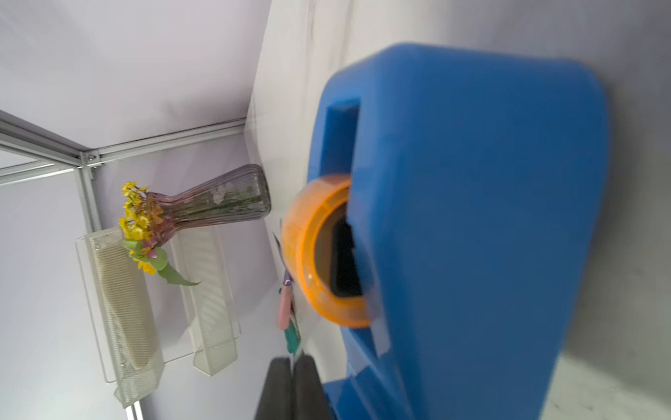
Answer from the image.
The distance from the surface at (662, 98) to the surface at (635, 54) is 0.9 cm.
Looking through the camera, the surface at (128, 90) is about 45.8 cm away.
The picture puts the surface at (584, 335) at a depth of 10.3 cm.
